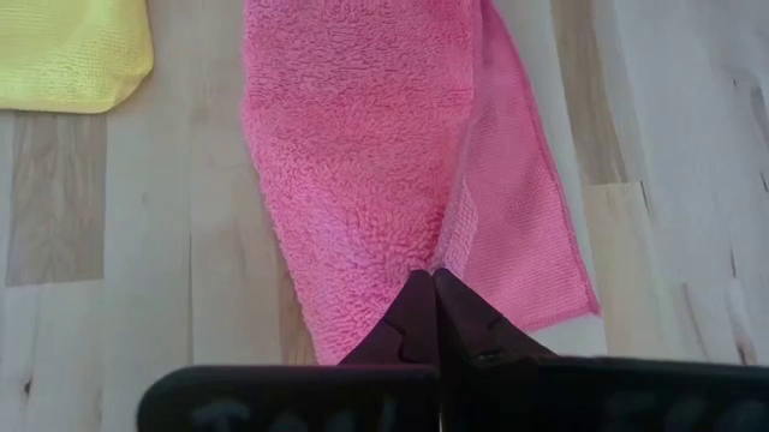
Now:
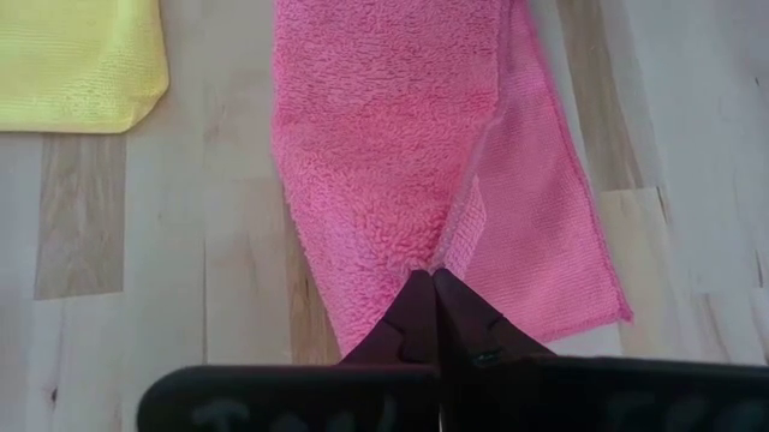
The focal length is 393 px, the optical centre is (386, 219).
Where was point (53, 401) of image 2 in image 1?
[26, 394]
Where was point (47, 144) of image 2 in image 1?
[19, 122]
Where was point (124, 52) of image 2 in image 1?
[105, 27]
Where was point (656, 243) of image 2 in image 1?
[640, 236]
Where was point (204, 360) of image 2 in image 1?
[190, 354]
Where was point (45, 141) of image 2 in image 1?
[17, 118]
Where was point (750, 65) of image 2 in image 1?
[730, 66]
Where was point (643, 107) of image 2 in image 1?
[630, 104]
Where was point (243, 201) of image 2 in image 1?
[231, 187]
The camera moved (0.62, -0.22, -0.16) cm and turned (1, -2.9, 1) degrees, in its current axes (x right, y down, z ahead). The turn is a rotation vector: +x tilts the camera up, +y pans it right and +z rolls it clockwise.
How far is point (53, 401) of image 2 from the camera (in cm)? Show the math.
In image 1: (26, 394)
Lens distortion: small
With the camera's turn undone = (26, 394) rotated by (-1, 2.9, -1) degrees = (61, 400)
Disparity in x = 61 - 53 = 8 px, too small to triangulate
Depth by eye ~ 19.6 cm
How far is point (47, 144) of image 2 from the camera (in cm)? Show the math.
In image 1: (19, 122)
Lens distortion: small
With the camera's turn undone = (19, 122) rotated by (-1, 2.9, -1) degrees = (54, 139)
Disparity in x = 54 - 47 = 7 px, too small to triangulate
Depth by eye ~ 21.8 cm
